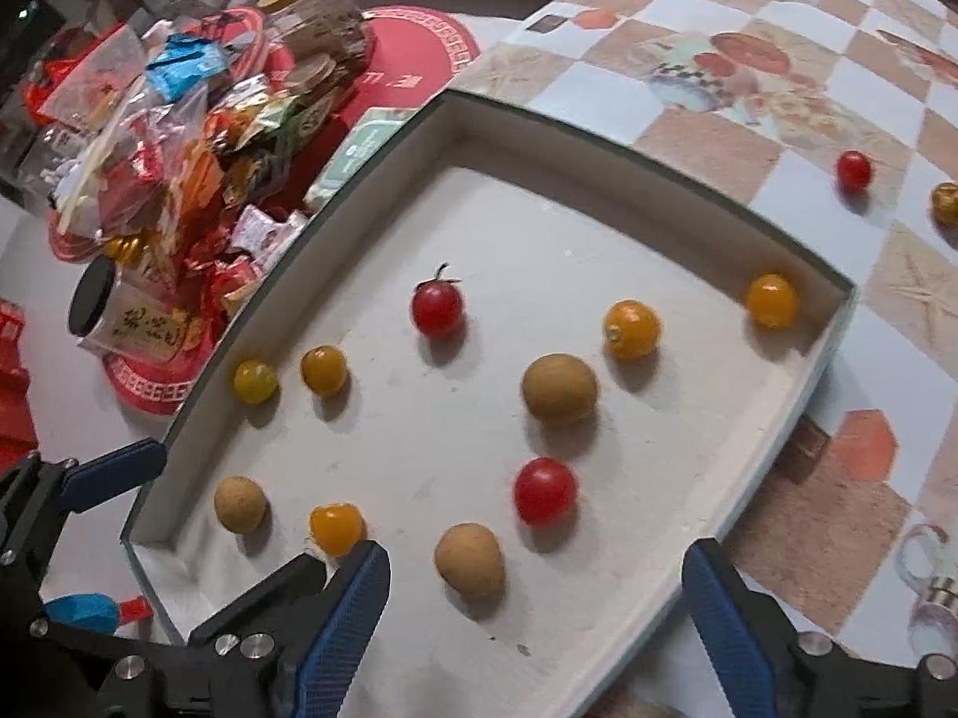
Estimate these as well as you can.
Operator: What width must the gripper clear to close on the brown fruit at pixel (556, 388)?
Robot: ~2.7 cm
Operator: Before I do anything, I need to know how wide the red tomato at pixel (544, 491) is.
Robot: ~2.2 cm
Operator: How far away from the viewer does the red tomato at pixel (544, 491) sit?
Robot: ~16.0 cm
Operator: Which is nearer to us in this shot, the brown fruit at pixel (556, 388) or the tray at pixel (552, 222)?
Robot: the brown fruit
